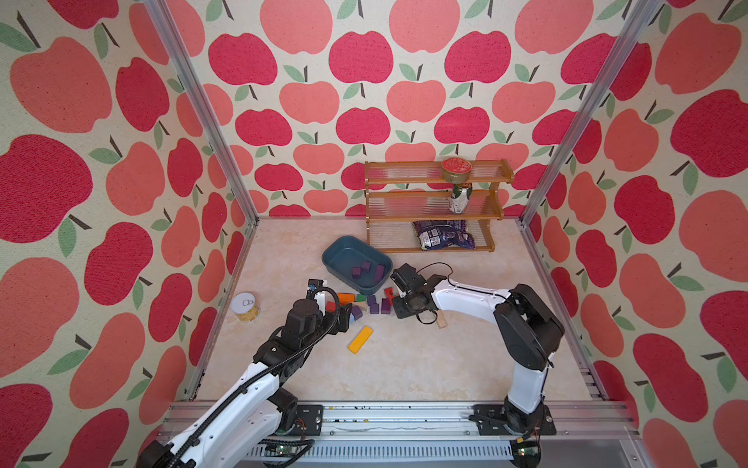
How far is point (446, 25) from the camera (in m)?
0.772
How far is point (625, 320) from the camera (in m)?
0.771
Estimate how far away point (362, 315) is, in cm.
94.6
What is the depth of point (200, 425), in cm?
45.4
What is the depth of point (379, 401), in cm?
79.3
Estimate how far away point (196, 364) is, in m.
0.899
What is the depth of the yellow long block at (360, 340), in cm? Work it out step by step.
Endpoints: (351, 352), (370, 328)
Real span ≈ 9.1 cm
Apparent span = sqrt((370 - 351)^2 + (352 - 328)^2) = 31 px
Focal length ≈ 290 px
Depth = focal length * real span / apparent span = 290 * 9.1 / 31 = 85.1 cm
